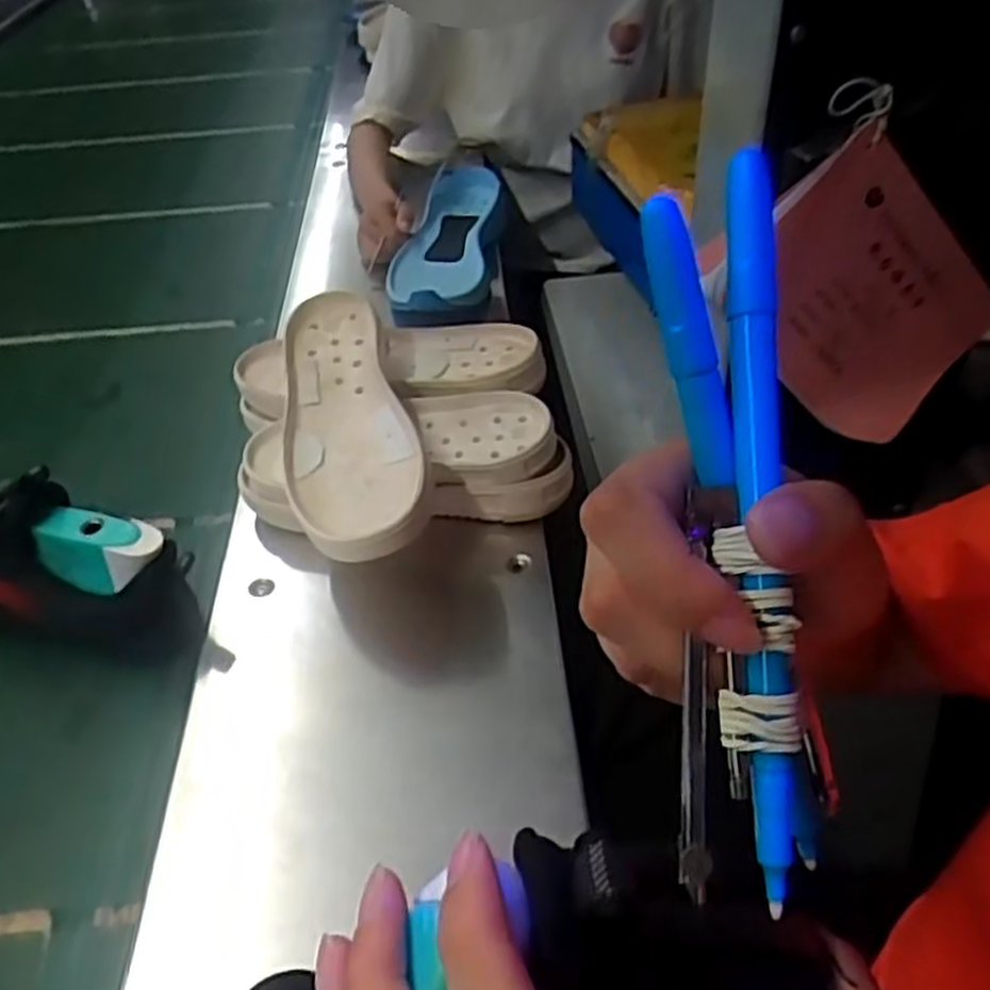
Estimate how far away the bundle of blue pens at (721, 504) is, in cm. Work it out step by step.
Edge pixels: (730, 164), (774, 916)
Actual size ≈ 16.7 cm
Size in the image = √((774 - 730)² + (916 - 164)²) = 753 px
Focal length ≈ 850 px
Depth = focal length · actual size / size in the image = 850 · 16.7 / 753 = 18.9 cm
